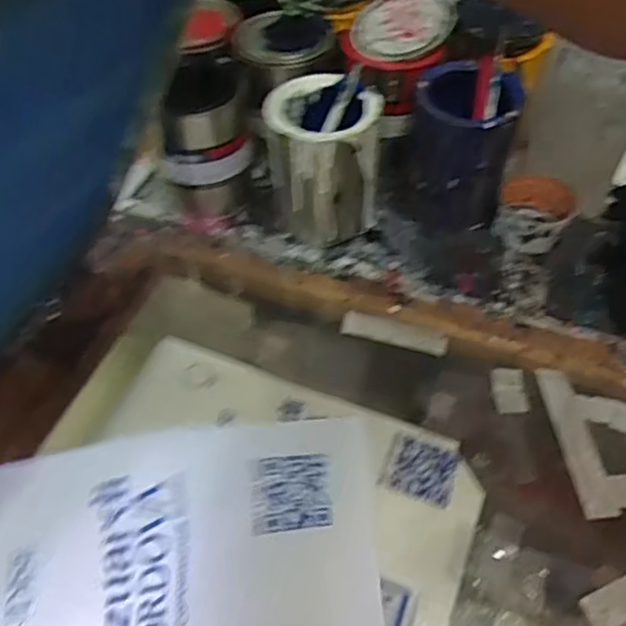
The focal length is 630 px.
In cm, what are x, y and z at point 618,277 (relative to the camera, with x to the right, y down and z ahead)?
(30.5, -3.6, 63.5)

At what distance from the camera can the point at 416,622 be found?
0.454m

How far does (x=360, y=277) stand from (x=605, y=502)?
29.7 cm

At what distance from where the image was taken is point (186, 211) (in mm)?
698

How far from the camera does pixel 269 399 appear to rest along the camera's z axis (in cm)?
56.1

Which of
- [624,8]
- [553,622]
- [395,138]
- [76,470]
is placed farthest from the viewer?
[395,138]

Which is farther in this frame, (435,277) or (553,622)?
(435,277)

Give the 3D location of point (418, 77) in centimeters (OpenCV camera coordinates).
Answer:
(10.6, -23.8, 64.2)

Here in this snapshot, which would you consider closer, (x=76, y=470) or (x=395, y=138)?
(x=76, y=470)

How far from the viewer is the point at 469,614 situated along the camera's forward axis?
0.455m

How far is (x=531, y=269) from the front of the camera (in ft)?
2.117

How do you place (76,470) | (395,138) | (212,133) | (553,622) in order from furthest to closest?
(395,138)
(212,133)
(553,622)
(76,470)

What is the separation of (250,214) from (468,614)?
0.445 meters

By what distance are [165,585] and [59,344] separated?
0.303m

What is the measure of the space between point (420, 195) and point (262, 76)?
20.2 centimetres

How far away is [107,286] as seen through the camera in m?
0.644

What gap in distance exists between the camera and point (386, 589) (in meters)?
0.463

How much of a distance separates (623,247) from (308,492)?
1.464 ft

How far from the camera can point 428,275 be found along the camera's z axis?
644 mm

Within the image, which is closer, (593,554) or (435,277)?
(593,554)

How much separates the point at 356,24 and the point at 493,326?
0.348 m

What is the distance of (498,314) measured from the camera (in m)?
0.614

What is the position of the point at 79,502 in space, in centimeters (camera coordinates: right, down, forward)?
(-14.6, 11.9, 39.7)
